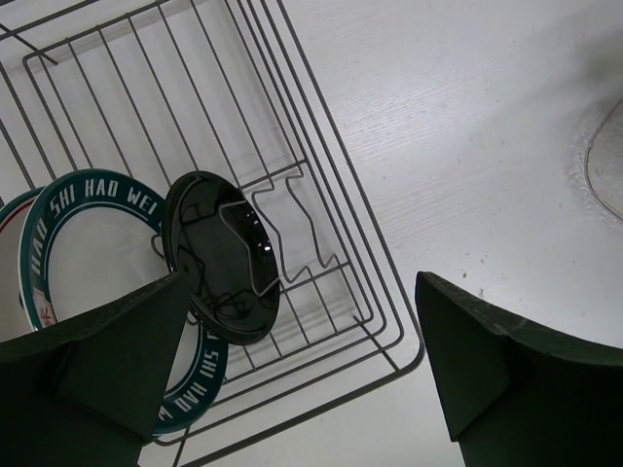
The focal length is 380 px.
The camera is separated from the green-rimmed plate @ (68, 243) by 247 millimetres.
Of the black plate @ (222, 258) and point (253, 103), the one sitting further away is point (253, 103).
From where the picture was taken, point (223, 371) is about 329 millimetres away.
From the lens, point (75, 81) is about 372 millimetres away.
As for point (475, 414) and point (260, 364), the farther away is point (260, 364).
The straight-line distance between point (245, 16) and the green-rimmed plate @ (68, 243) is 276 millimetres.
